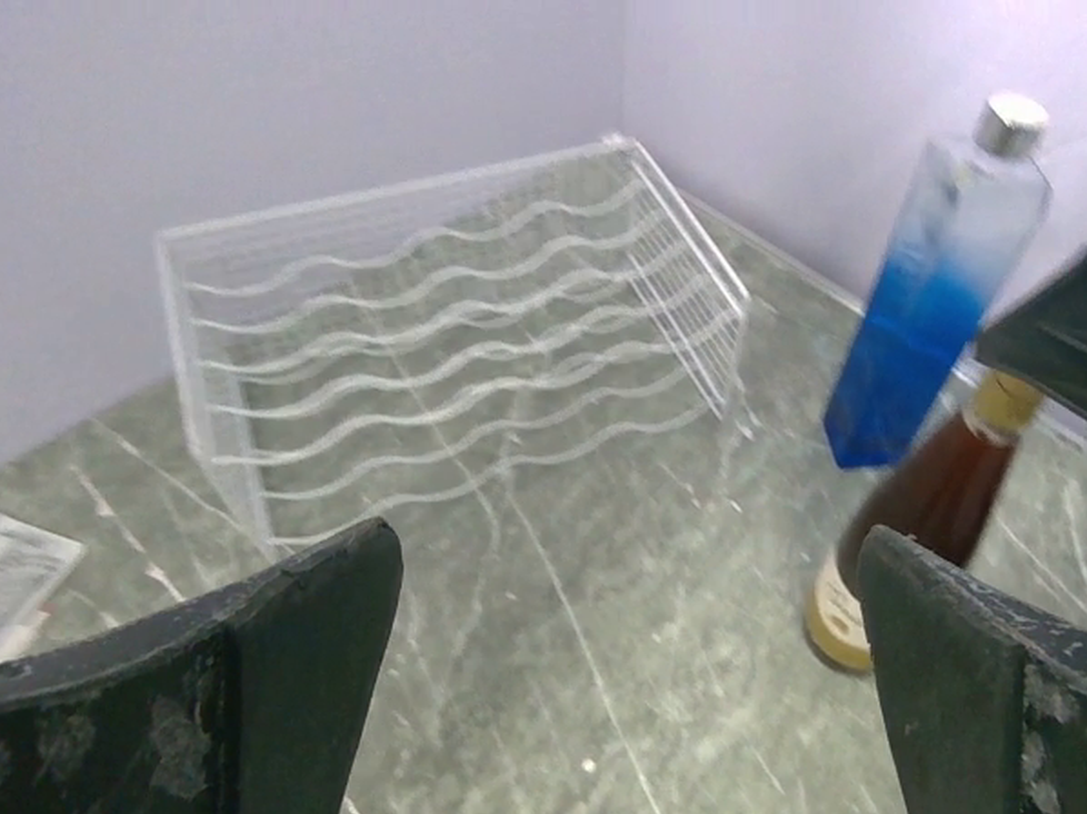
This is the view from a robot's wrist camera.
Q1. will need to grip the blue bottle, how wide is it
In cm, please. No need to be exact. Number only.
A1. 7

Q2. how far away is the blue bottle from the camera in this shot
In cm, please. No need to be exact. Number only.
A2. 46

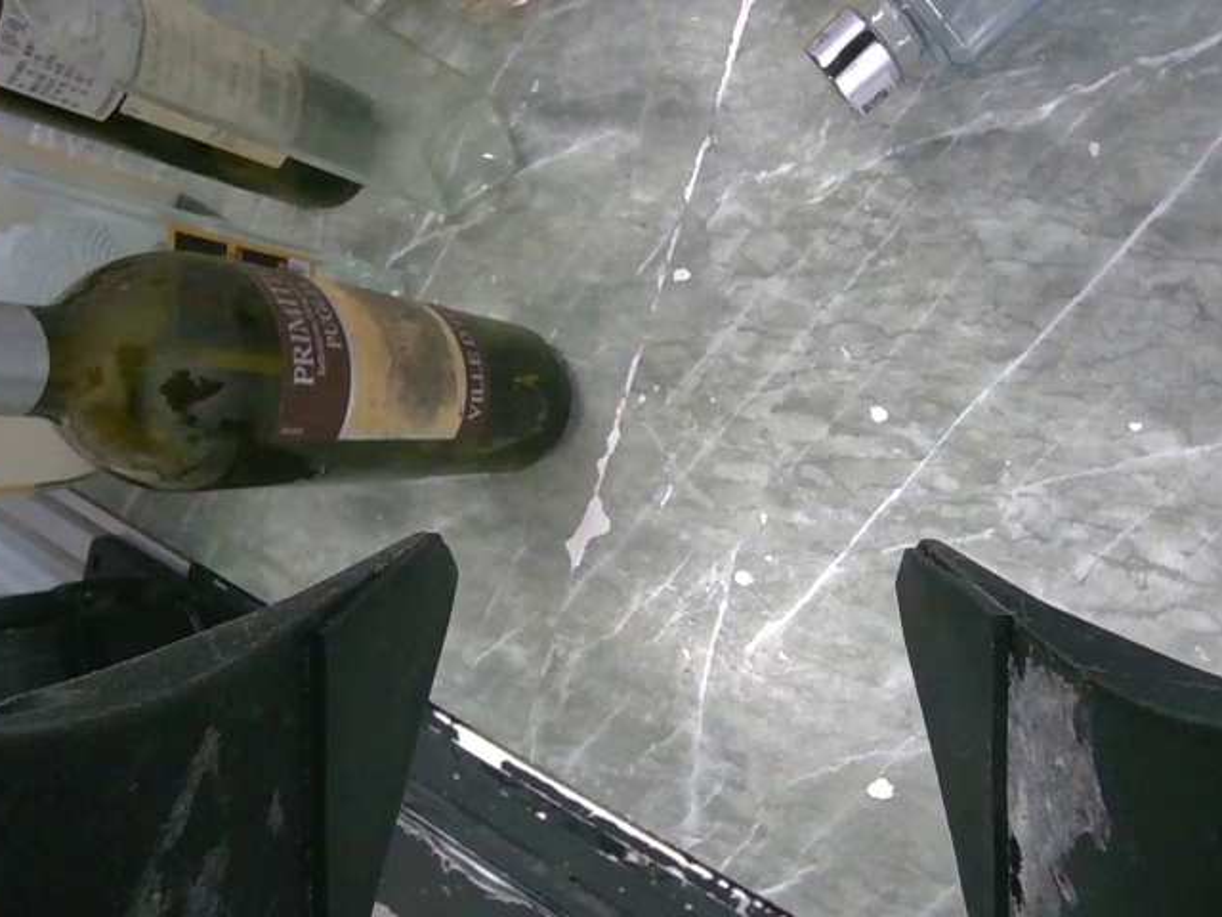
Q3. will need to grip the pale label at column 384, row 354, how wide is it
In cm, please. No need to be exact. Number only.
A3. 5

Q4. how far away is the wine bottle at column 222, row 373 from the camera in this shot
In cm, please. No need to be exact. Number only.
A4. 24

